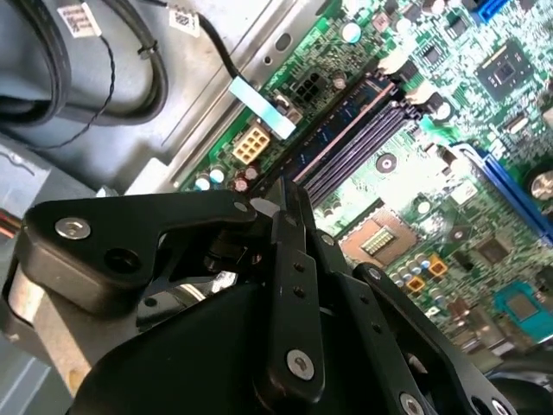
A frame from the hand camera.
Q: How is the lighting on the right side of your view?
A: Bright, somewhat washed out in places.
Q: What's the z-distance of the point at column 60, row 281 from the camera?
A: Close to 6.4 cm.
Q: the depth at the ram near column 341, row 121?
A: It's 15.7 cm away.
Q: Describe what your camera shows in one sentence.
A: A black gripper reaches over a green computer motherboard with memory slots, connectors and chips, mounted in a metal chassis with black cables at the upper left.
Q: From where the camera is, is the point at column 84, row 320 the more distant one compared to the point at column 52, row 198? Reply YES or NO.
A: NO
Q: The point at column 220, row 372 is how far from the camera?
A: The depth is 6.2 cm.
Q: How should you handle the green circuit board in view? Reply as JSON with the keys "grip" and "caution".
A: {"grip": "hold it by its edges with light force", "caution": "avoid static discharge and don't press on the chips or connectors"}
